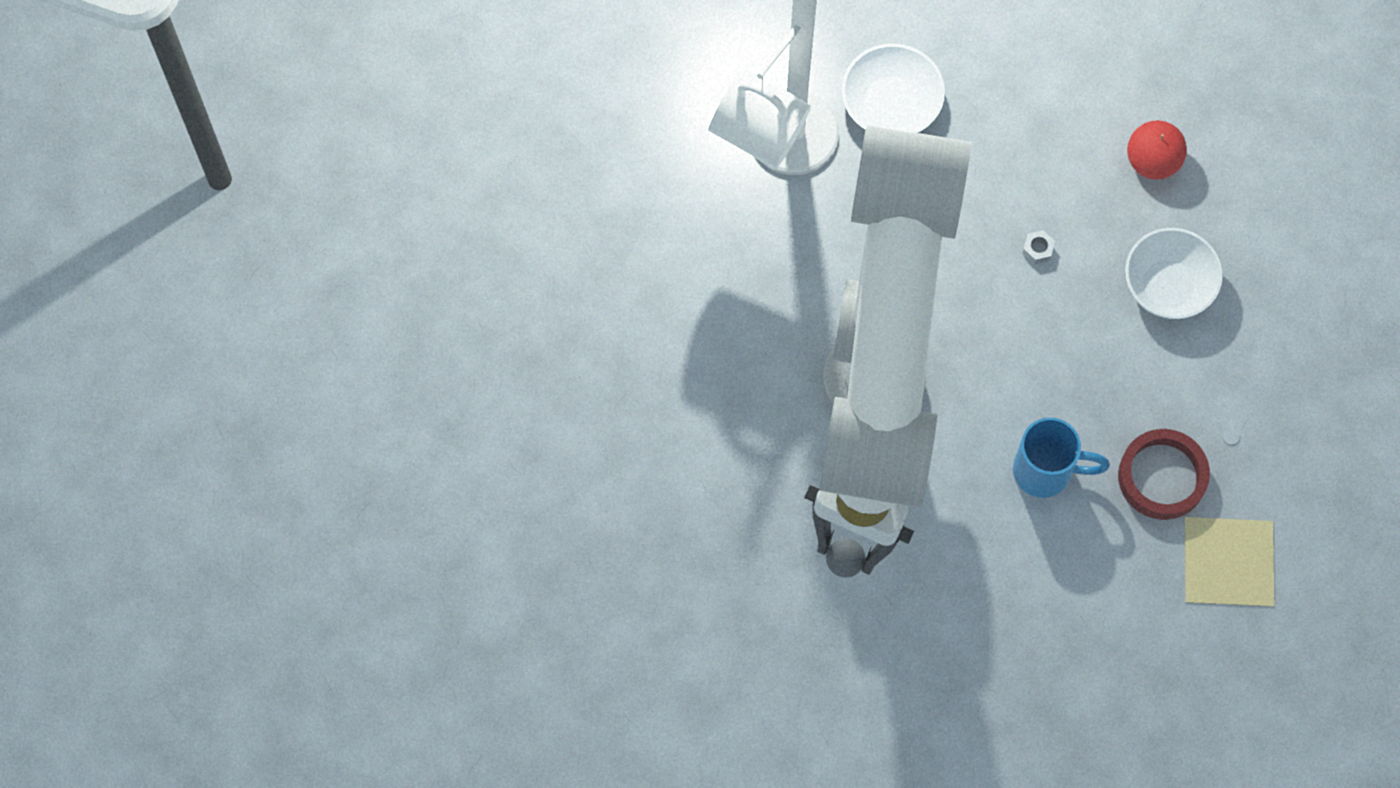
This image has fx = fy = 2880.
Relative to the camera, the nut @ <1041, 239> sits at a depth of 3.29 m.
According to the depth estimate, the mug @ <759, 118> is 3.07 m from the camera.
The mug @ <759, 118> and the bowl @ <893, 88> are 0.34 m apart.
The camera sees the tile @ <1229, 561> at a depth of 3.18 m.
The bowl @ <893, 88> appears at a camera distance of 3.36 m.
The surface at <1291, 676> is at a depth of 3.14 m.
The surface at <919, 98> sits 3.35 m from the camera.
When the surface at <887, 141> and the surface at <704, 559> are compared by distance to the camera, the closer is the surface at <887, 141>.
